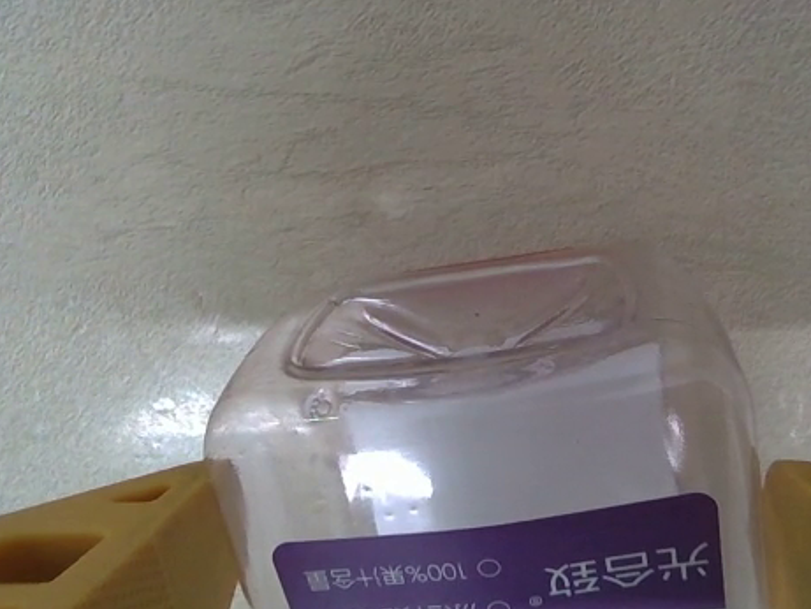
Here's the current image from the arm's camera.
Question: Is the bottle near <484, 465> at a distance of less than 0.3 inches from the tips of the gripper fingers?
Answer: No

